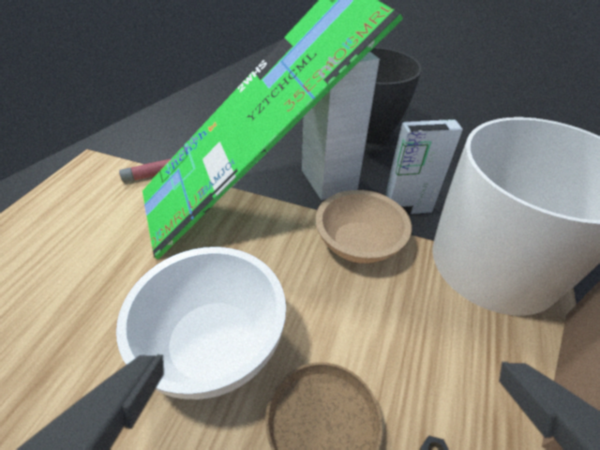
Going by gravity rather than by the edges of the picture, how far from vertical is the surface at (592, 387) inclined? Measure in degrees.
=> 0
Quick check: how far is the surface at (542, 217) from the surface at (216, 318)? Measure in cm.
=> 18.9
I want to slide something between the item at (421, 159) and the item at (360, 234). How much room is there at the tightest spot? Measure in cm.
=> 0.4
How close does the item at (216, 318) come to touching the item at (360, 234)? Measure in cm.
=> 5.2
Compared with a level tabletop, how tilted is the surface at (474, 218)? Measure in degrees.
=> 88
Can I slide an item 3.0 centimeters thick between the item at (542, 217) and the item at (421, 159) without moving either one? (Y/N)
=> N
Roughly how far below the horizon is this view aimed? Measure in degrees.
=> 46
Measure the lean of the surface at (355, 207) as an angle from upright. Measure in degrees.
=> 32
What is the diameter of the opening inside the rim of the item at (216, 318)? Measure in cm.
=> 7.9
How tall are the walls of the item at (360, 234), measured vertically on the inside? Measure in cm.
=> 2.0
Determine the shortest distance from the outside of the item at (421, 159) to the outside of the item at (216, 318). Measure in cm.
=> 12.4
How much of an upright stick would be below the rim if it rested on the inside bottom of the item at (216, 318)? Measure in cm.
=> 3.3
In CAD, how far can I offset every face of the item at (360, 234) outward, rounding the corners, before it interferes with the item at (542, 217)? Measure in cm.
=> 1.9
